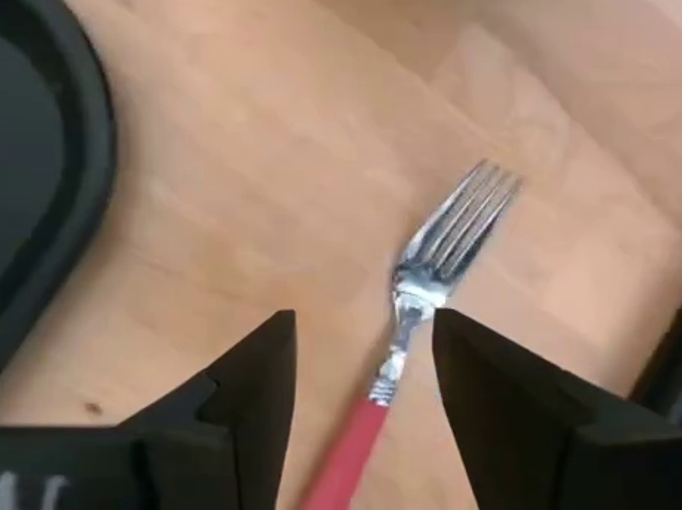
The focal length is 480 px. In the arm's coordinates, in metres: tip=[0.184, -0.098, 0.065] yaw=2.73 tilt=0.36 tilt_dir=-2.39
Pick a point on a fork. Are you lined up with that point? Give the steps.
Fork: at (441, 250)
Where the gripper would land: (317, 290)
Gap right in the picture ≈ 0.048 m
Gap up in the picture ≈ 0.015 m
Picture right, in the arm's axes = (cos(yaw), sin(yaw)) = (cos(2.73), sin(2.73)) = (-0.916, 0.400)
Picture up, in the arm's axes = (-sin(yaw), cos(yaw)) = (-0.400, -0.916)
Move = gap right × picture right + gap up × picture up = 0.048 × (-0.916, 0.400) + 0.015 × (-0.400, -0.916) = (-0.050, 0.005) m
Goal = tip + move = (0.184, -0.098) + (-0.050, 0.005) = (0.134, -0.093) m
Distance to move = √((-0.050)² + 0.005²) = 0.050 m
Lined up (within 0.02 m)? 0.050 ≥ 0.02, so no
